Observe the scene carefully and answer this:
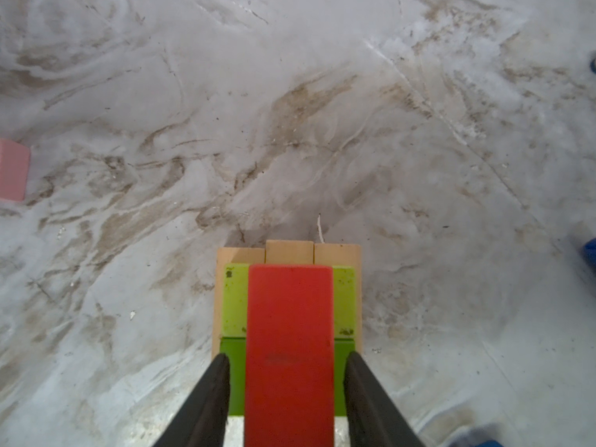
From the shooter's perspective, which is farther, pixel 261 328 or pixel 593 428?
pixel 593 428

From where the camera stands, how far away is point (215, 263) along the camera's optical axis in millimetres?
147

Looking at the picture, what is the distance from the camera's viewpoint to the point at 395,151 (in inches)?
6.36

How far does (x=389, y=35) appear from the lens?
6.66 inches

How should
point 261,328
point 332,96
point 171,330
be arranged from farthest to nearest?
1. point 332,96
2. point 171,330
3. point 261,328

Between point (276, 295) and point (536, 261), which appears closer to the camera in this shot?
point (276, 295)

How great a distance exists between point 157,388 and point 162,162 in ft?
0.377

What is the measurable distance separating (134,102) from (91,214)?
66 millimetres

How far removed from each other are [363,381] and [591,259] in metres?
0.170

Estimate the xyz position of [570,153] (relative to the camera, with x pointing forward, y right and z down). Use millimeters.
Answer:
(170, 169, -41)

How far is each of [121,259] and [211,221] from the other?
5.2cm

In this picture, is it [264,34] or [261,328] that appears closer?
[261,328]

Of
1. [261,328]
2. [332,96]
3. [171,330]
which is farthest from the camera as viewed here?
[332,96]

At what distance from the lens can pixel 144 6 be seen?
0.521 ft

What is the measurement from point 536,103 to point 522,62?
2.7cm

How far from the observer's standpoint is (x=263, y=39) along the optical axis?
6.39 inches

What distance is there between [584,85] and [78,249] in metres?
0.322

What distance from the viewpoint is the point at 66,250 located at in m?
0.141

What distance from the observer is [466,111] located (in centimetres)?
16.8

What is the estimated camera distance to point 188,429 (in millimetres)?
63

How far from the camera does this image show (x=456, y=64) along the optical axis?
171 millimetres

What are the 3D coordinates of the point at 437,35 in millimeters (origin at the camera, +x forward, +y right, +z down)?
(172, 89, -114)

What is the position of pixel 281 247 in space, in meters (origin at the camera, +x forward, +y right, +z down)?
(0.136, -0.009, 0.011)
